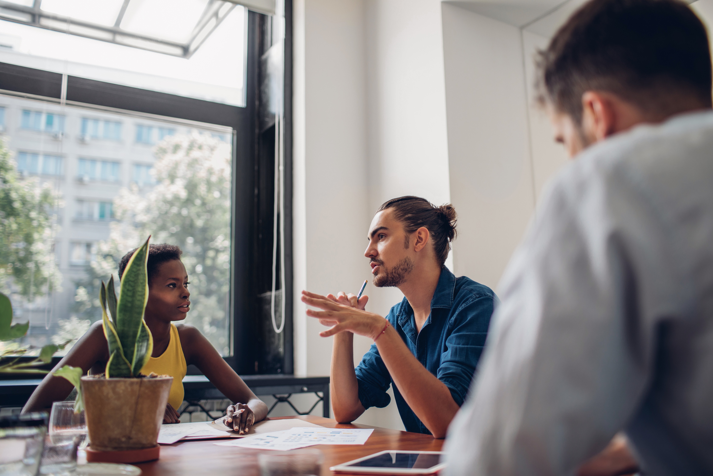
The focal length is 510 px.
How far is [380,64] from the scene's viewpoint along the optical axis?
2.66 m

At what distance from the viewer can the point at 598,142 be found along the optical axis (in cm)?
47

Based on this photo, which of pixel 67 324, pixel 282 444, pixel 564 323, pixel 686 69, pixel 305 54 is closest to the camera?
pixel 564 323

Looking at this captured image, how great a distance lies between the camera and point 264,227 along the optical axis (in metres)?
2.70

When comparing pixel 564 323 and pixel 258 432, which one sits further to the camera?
pixel 258 432

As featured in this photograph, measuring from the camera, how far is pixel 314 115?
260 cm

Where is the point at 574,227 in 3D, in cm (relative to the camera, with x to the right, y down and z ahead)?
(15, -1, 36)

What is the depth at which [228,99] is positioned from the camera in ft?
9.05

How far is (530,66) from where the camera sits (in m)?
2.39

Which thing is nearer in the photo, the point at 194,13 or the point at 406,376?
the point at 406,376

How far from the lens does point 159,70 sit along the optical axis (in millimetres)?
2598

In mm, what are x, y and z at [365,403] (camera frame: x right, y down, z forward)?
(26, 493, 1530)

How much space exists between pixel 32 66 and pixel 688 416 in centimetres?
268

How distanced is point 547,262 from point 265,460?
2.41ft

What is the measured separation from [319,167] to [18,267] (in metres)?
1.37

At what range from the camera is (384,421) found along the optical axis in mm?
2377

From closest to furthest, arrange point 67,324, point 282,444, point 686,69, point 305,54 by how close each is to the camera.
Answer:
point 686,69 → point 282,444 → point 67,324 → point 305,54

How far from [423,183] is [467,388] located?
1197 millimetres

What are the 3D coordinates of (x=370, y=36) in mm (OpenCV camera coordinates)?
(74, -1079, 2754)

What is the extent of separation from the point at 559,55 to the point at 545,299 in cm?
29

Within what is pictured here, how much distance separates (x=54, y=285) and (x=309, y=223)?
1.13 metres

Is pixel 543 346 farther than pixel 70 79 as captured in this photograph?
No

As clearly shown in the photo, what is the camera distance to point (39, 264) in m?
2.14
